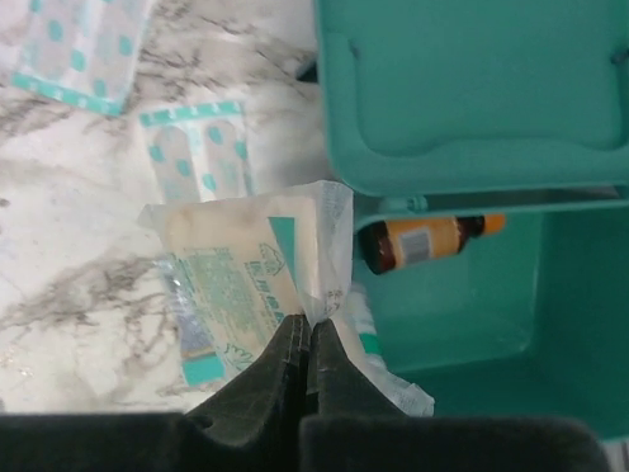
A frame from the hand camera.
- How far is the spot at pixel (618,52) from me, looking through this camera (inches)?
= 11.8
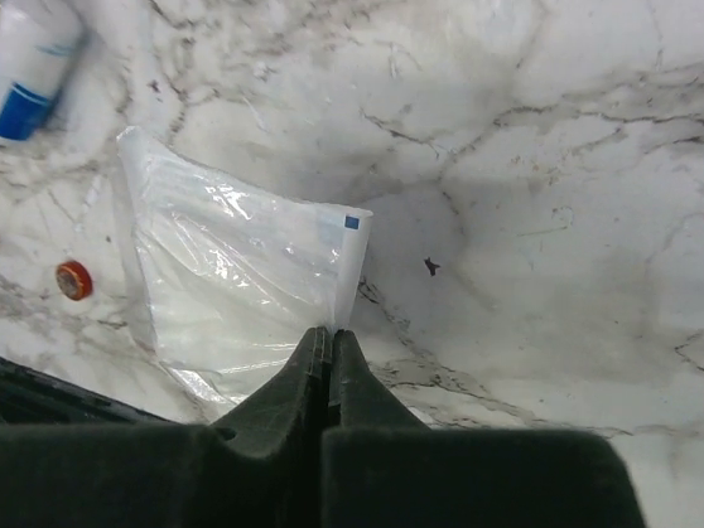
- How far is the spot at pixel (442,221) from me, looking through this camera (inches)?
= 7.4
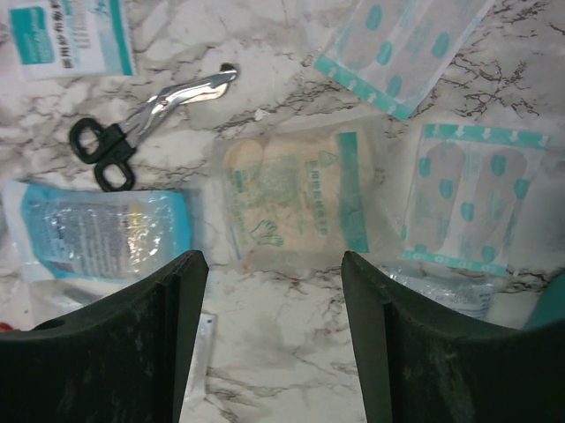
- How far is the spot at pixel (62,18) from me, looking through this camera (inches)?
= 9.2
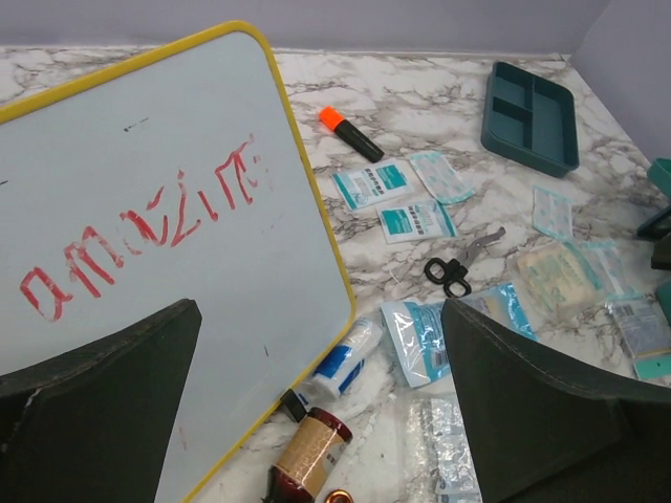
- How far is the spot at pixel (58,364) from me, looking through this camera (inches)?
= 3.5
